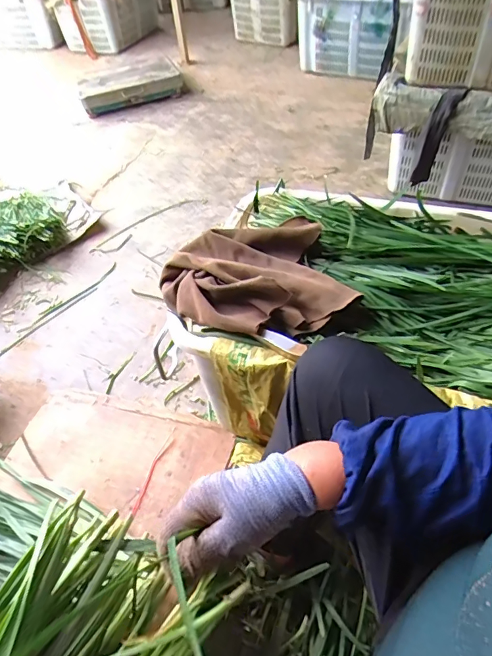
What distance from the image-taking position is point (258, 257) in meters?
0.78

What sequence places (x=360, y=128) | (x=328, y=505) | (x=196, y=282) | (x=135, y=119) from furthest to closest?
(x=135, y=119), (x=360, y=128), (x=196, y=282), (x=328, y=505)

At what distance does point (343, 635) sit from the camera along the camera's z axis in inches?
26.38

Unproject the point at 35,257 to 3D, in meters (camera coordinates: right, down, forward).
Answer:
(-0.706, -0.235, 1.480)

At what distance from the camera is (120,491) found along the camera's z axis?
2.137ft

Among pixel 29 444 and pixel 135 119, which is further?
pixel 135 119

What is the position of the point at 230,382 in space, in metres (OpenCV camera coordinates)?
(-0.025, 0.088, 0.710)

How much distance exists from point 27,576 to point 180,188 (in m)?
1.61

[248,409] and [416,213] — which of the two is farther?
[416,213]

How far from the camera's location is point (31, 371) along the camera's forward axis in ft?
3.83

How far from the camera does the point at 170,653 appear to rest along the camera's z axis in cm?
32.1

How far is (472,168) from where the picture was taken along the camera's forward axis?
1.41m

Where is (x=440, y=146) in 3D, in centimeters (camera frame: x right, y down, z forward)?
(60.3, -56.3, 136.8)

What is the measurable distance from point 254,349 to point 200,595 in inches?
14.35

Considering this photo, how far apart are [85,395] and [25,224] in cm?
92.8

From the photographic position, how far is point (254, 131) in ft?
6.87

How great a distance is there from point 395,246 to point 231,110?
1.79 metres

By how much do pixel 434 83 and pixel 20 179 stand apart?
1.63m

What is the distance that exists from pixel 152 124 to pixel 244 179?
0.78 meters

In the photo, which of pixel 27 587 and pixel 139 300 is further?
pixel 139 300

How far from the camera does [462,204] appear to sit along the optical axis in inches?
59.86

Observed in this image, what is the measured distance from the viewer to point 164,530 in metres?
0.36

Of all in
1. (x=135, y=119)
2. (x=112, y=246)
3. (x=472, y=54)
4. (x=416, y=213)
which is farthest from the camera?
(x=135, y=119)
